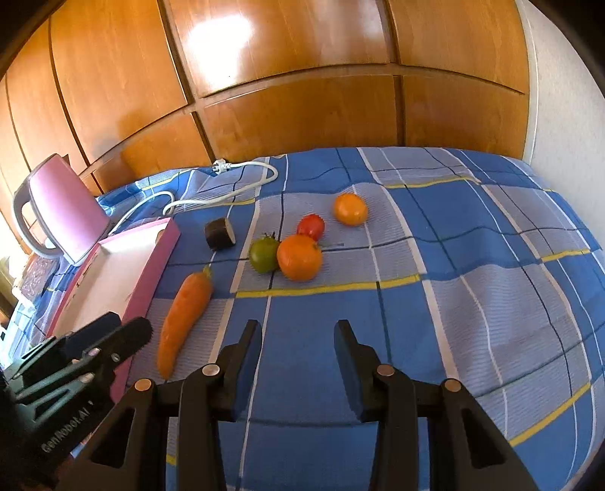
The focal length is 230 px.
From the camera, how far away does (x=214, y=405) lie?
6.2 cm

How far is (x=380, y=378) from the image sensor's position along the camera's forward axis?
73mm

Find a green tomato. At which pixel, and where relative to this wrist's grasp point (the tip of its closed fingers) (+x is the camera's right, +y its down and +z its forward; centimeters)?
(264, 255), offset (-3.0, -4.4, 7.6)

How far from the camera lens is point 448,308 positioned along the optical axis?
150 millimetres

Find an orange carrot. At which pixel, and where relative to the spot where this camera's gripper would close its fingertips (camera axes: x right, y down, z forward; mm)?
(184,321), offset (-96, 13, 47)

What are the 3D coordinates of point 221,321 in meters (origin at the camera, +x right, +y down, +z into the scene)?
(-0.065, 0.050, 0.190)

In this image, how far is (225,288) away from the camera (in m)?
0.22

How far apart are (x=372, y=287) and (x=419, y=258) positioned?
5.4 cm

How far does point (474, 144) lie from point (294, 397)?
0.57 metres

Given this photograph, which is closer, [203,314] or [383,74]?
[203,314]

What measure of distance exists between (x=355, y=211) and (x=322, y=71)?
11.54 inches

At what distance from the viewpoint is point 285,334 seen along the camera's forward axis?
0.17 metres

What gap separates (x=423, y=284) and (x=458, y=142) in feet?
1.36

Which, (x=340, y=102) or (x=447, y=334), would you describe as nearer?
(x=447, y=334)

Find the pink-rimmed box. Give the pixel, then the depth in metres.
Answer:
(125,280), 0.255 metres

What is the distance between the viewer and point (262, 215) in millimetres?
286

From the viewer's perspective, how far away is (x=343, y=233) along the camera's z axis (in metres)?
0.24

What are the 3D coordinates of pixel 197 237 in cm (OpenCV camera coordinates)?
(-13.0, -3.4, 28.5)

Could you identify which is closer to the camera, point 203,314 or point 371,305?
point 371,305

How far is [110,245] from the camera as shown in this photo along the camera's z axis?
305mm

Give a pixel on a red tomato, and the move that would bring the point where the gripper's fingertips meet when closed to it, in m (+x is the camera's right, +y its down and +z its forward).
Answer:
[311,227], offset (0.013, -0.072, 0.097)
